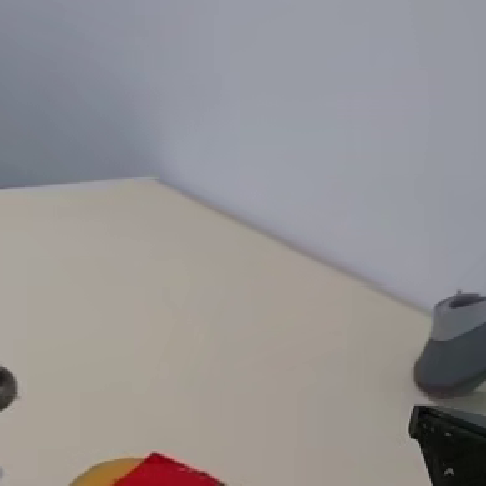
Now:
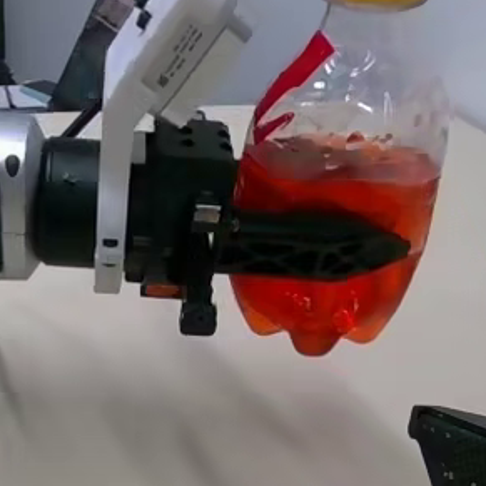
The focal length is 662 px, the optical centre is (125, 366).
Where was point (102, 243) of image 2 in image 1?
moved
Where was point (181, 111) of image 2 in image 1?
moved
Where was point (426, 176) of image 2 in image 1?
moved
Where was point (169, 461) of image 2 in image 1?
out of view
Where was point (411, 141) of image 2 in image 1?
moved
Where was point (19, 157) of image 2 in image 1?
moved
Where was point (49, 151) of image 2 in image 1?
moved
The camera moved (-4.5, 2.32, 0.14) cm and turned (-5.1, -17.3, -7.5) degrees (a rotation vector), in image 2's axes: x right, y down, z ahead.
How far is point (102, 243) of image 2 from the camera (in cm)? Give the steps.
Match in image 1: it moved, so can't triangulate
Depth ≈ 24.5 cm
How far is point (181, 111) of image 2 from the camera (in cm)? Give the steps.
Match in image 1: it moved, so can't triangulate
Depth ≈ 21.4 cm
